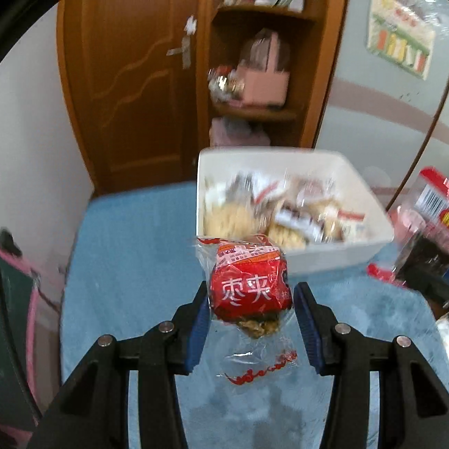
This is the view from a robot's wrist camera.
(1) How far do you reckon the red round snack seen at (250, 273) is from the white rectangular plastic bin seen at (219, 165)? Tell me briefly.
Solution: About 356 millimetres, straight-line.
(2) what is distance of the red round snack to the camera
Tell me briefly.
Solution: About 99 millimetres.
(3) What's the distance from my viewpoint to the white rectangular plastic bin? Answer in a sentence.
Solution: That's 412 millimetres.
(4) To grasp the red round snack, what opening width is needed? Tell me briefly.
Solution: About 38 millimetres.
